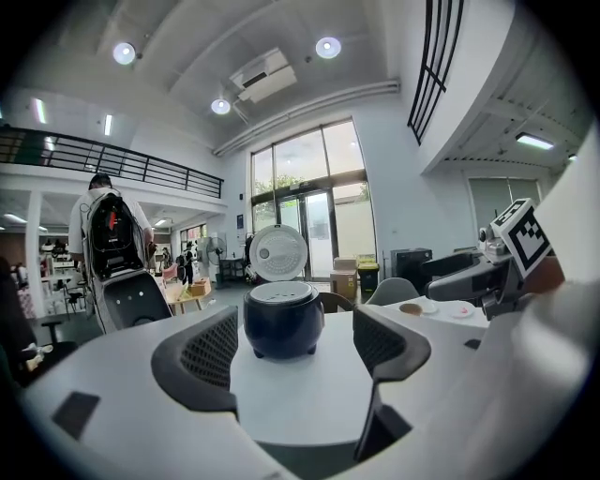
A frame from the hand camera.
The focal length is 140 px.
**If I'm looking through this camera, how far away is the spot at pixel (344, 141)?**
I'd estimate 3616 mm.

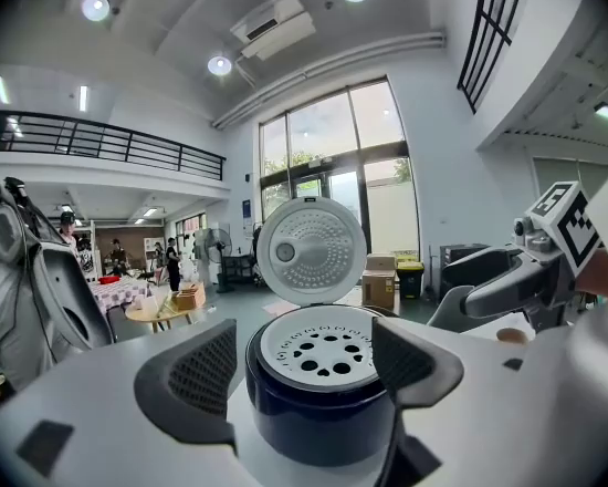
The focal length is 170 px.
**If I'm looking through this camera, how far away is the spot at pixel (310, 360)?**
I'd estimate 256 mm.

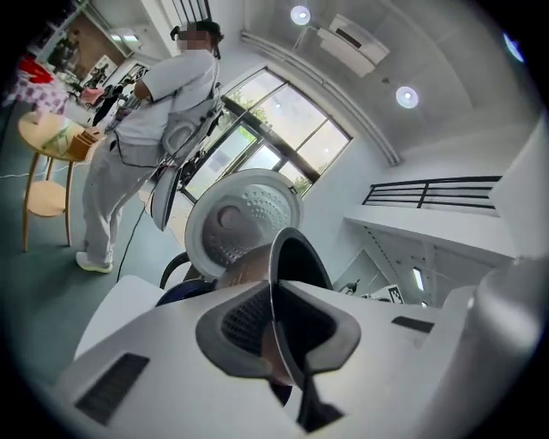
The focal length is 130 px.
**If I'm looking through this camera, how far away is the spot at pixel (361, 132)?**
I'd estimate 3262 mm.

